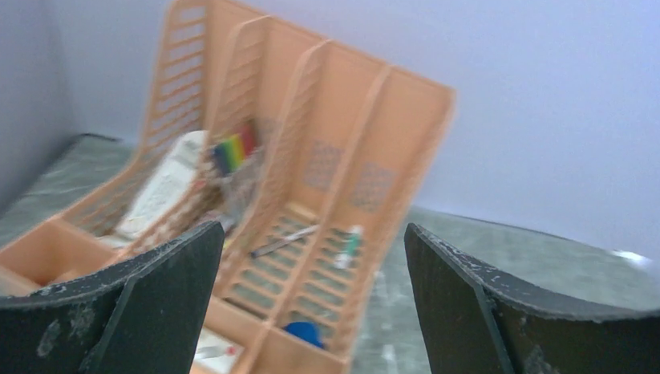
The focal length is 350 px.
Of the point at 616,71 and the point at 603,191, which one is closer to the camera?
the point at 616,71

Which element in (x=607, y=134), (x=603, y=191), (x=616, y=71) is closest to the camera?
(x=616, y=71)

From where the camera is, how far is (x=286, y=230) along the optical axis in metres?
0.525

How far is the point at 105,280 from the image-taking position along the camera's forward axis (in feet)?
0.276

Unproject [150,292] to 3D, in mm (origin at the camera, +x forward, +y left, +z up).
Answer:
(91, 48, -28)

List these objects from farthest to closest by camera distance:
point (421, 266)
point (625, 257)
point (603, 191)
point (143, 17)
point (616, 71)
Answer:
point (625, 257) → point (603, 191) → point (616, 71) → point (143, 17) → point (421, 266)

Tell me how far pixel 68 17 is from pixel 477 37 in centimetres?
57.2

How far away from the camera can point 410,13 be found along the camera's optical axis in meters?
0.473

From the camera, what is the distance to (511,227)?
71.7cm

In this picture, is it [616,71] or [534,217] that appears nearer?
[616,71]

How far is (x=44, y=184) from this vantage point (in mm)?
474

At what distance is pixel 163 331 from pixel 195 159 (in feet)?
1.274

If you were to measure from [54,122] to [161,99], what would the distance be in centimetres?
23.9

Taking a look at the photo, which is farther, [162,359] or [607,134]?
[607,134]

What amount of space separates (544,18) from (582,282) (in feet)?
1.569

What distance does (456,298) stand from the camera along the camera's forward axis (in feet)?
0.296

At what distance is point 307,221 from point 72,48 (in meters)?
0.429

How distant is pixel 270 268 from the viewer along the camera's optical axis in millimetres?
469

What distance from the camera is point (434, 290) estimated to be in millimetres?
109

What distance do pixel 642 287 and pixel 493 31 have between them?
0.609 m

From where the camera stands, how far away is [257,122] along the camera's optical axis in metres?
0.492

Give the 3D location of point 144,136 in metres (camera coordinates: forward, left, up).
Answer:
(0.417, 0.225, 0.061)

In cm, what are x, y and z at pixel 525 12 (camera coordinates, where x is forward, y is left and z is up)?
(47.1, -26.7, 23.8)
